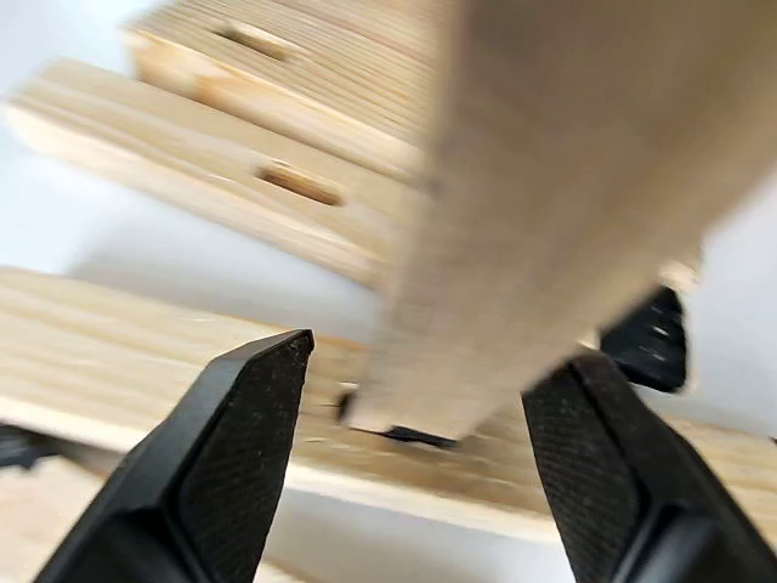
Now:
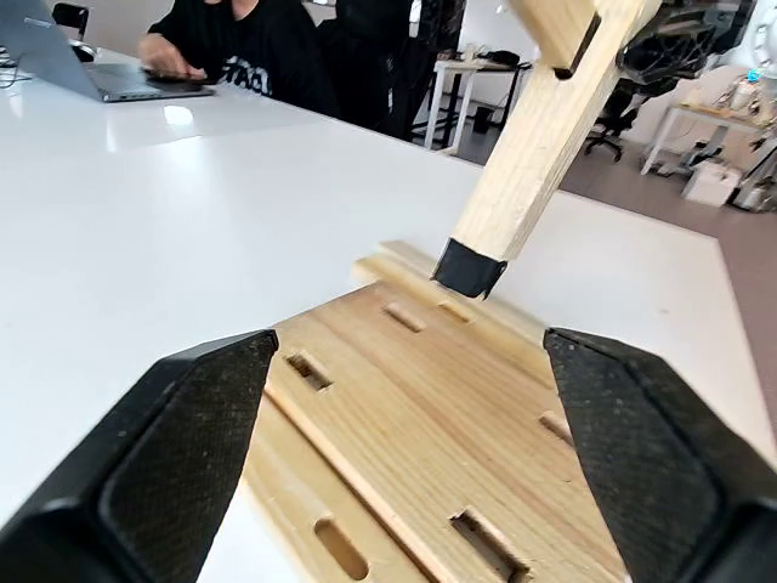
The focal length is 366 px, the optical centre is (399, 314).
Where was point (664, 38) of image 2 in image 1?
out of view
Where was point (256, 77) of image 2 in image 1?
out of view
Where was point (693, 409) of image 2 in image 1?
on the gripper
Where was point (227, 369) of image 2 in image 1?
on the gripper
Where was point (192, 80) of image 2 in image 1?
out of view
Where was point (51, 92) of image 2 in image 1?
out of view
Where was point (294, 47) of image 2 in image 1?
out of view
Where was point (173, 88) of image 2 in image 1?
out of view
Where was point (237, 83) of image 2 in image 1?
out of view
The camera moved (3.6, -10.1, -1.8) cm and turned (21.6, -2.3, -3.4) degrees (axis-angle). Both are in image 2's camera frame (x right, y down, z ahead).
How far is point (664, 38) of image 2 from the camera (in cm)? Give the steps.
In image 1: out of view, so can't triangulate
Depth ≈ 18.5 cm
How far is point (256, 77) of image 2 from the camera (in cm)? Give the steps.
In image 1: out of view, so can't triangulate
Depth ≈ 92.1 cm
